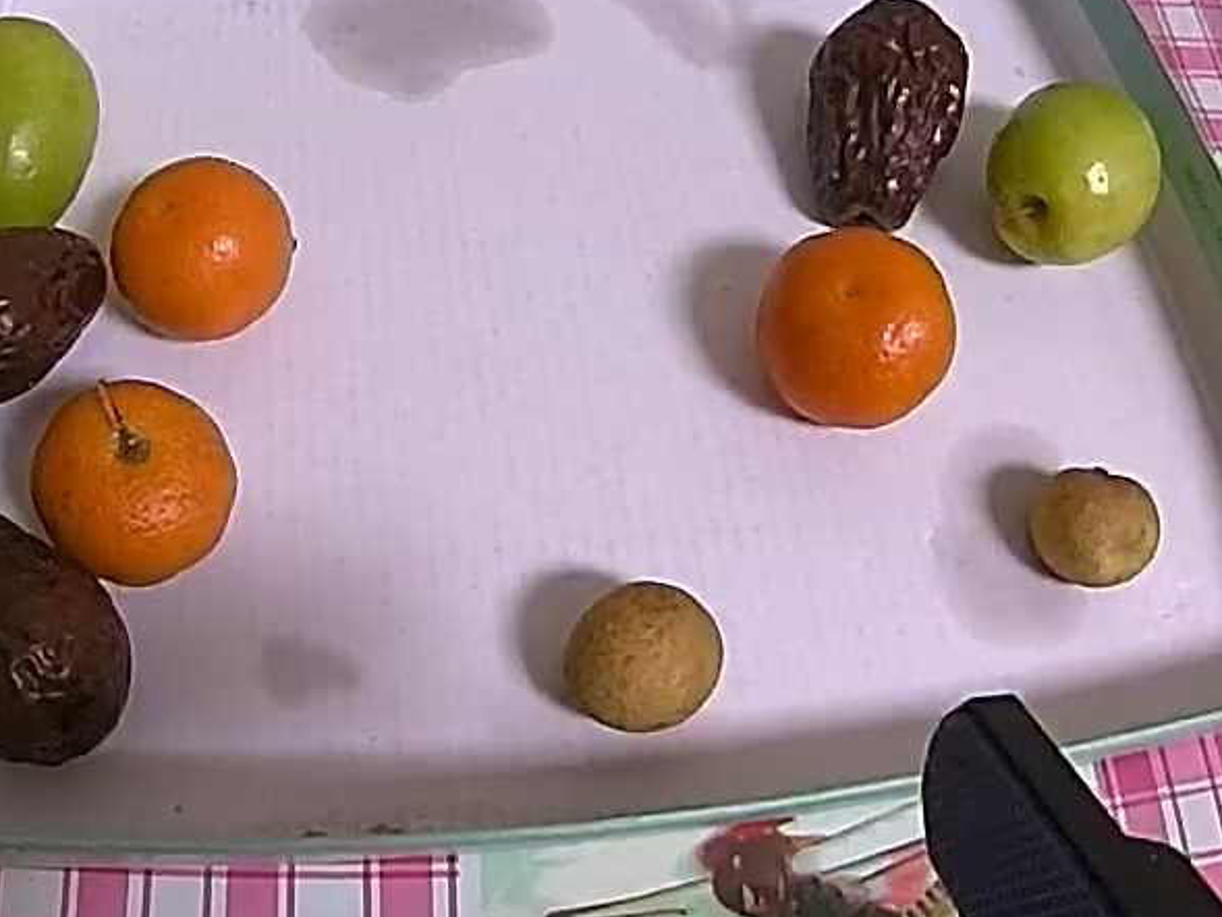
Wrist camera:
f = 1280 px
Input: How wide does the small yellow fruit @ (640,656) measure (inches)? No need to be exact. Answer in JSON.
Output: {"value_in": 1}
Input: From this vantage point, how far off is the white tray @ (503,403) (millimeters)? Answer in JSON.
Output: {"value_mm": 248}
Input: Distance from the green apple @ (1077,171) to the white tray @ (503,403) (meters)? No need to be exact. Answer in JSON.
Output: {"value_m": 0.13}
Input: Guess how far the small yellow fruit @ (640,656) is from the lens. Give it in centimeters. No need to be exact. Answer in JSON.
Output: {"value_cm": 20}
